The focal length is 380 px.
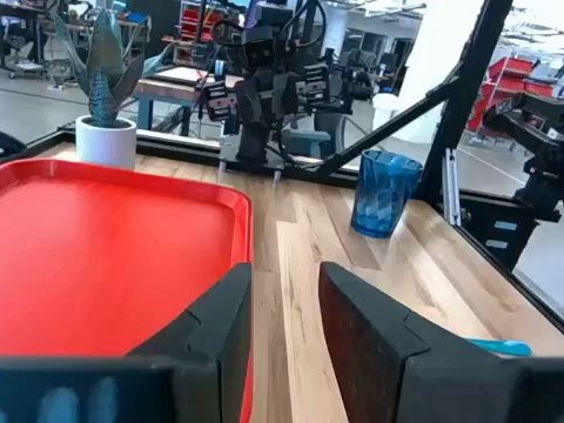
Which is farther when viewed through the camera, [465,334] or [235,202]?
[235,202]

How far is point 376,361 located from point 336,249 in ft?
1.48

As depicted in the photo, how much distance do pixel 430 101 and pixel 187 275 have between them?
557 millimetres

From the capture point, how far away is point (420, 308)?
0.43m

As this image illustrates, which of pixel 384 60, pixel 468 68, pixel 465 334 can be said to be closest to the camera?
pixel 465 334

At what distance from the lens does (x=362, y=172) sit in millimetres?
574

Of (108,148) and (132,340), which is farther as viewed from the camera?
(108,148)

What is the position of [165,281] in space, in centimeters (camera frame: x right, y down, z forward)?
(-11.7, 7.0, 37.3)

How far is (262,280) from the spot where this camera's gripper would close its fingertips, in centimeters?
31.1

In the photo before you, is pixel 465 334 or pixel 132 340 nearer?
pixel 132 340

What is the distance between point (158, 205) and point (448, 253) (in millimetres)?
429

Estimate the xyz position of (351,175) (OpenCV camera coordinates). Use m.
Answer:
(0.142, -0.073, 0.794)

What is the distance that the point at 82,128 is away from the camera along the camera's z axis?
57.5 cm

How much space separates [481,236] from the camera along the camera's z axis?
774 millimetres

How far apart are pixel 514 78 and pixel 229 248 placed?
175.05 inches

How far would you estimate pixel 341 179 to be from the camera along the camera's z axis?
2.527 feet

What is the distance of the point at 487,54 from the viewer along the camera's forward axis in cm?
67.6

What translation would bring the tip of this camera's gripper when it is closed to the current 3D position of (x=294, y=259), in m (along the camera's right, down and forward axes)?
(0.012, 0.038, 0.361)

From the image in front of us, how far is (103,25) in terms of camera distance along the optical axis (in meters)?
0.51

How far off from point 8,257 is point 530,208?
0.85 meters

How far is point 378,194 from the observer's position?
559mm

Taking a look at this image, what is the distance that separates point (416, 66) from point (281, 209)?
4.20 metres

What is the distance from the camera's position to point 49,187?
1.678 ft

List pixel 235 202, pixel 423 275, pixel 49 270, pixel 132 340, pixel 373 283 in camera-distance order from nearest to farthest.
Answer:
pixel 132 340, pixel 49 270, pixel 373 283, pixel 423 275, pixel 235 202

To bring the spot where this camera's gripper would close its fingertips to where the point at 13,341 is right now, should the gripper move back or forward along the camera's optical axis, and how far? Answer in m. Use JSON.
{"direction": "forward", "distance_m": 0.157}

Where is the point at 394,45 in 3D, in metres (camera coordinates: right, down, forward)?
(1.237, -1.846, 4.317)

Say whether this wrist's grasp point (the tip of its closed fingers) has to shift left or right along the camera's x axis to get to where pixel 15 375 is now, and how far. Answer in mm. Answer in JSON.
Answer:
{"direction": "left", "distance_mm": 26}
